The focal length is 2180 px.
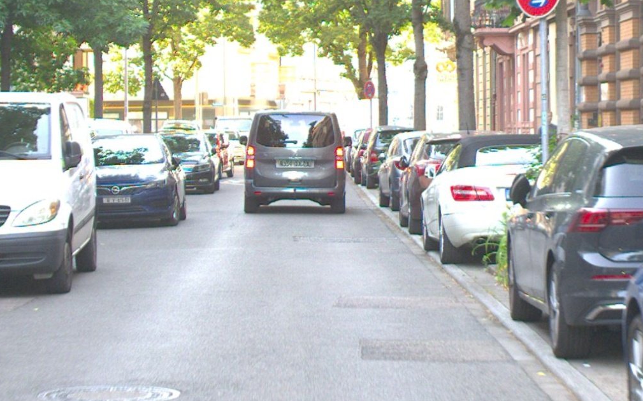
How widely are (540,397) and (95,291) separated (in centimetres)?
833

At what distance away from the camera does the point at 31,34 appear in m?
36.3

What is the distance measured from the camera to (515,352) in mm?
14430

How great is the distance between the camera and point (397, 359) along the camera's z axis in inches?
553

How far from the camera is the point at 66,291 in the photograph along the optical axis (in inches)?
779

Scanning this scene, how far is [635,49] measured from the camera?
44985 millimetres

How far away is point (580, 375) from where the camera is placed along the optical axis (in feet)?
42.8

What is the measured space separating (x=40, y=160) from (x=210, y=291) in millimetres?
1957

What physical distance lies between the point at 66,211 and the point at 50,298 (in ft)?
2.54

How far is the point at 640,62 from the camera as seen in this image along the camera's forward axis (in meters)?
45.0

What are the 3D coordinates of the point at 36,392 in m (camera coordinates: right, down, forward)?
(-1.59, 1.07, 12.24)

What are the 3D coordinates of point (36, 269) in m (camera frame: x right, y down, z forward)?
(-2.51, 0.60, 19.28)

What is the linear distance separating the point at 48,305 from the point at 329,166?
20715 millimetres

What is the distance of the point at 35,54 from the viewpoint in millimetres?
37594

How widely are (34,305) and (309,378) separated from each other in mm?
6204

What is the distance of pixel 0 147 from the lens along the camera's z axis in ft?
70.0

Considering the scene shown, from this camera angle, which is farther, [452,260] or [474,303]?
[452,260]

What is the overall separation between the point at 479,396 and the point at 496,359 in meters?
2.00

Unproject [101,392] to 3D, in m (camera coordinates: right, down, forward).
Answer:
(-1.23, 1.07, 12.30)
